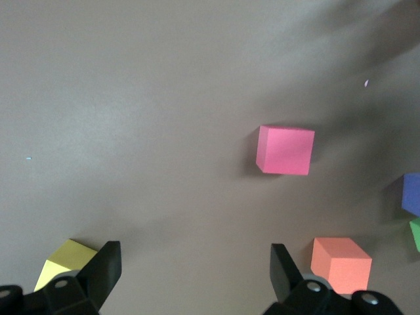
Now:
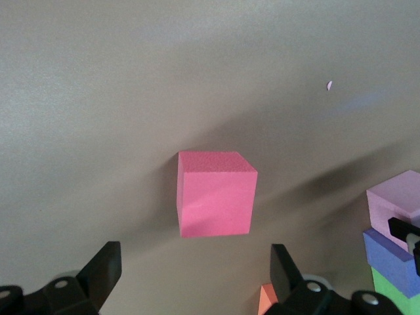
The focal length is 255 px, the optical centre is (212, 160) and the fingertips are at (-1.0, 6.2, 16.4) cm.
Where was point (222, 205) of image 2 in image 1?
[290, 151]
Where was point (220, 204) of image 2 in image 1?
[289, 150]
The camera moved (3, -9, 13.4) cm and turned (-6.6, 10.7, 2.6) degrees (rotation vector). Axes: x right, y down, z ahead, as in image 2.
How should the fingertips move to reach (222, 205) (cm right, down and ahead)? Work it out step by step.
Match in image 1: (290, 151)
Lens distortion: small
With the camera's turn undone = (290, 151) rotated by (6.6, -10.7, -2.6) degrees = (240, 120)
Parallax in y = 120 − 205 = -85 px
Pixels from centre = 120 − 160 = -40 px
Depth = (focal length × move down − pixels from centre × move ahead) ÷ parallax = (255 × (-9) − (-40) × 13.4) ÷ (-85) = (-2295 − (-536)) ÷ (-85) = -1759 ÷ (-85) = 20.7 cm
Right of the camera = (x − centre x) × depth ÷ focal length = (222 − 212) × 20.7 ÷ 255 = 0.8 cm
Down from the camera = (y − centre y) × depth ÷ focal length = (205 − 160) × 20.7 ÷ 255 = 3.7 cm
From the fingertips = (right, down, depth) − fingertips = (0.8, 3.7, 20.7) − (-1.0, 6.2, 16.4) = (1.8, -2.5, 4.3) cm
Between the fingers? no
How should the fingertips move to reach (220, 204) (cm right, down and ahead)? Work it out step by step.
Match in image 1: (289, 150)
Lens distortion: small
With the camera's turn undone = (289, 150) rotated by (6.6, -10.7, -2.6) degrees = (239, 119)
Parallax in y = 119 − 204 = -85 px
Pixels from centre = 119 − 160 = -41 px
Depth = (focal length × move down − pixels from centre × move ahead) ÷ parallax = (255 × (-9) − (-41) × 13.4) ÷ (-85) = (-2295 − (-549.4)) ÷ (-85) = -1745.6 ÷ (-85) = 20.5 cm
Right of the camera = (x − centre x) × depth ÷ focal length = (220 − 212) × 20.5 ÷ 255 = 0.6 cm
Down from the camera = (y − centre y) × depth ÷ focal length = (204 − 160) × 20.5 ÷ 255 = 3.5 cm
From the fingertips = (right, down, depth) − fingertips = (0.6, 3.5, 20.5) − (-1.0, 6.2, 16.4) = (1.6, -2.7, 4.1) cm
Between the fingers? no
